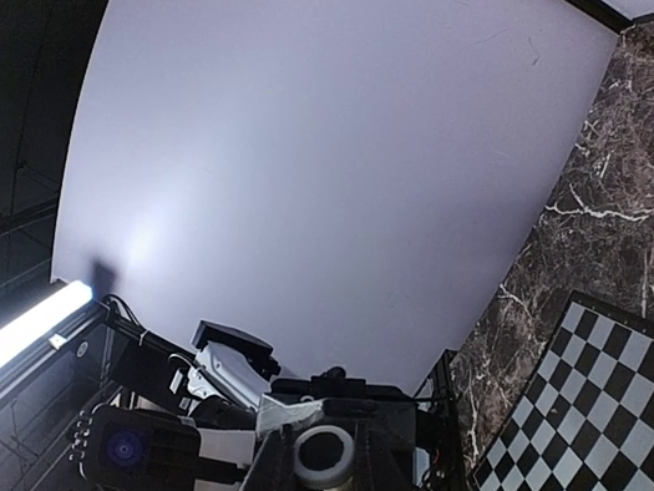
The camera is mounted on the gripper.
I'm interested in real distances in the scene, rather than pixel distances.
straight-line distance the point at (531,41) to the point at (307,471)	77.2 centimetres
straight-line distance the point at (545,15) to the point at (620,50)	15.1 centimetres
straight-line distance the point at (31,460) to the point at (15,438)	40.8 centimetres
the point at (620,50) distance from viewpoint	53.4 centimetres
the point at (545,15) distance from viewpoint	61.0 centimetres
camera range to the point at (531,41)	62.9 centimetres
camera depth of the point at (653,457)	23.6 centimetres
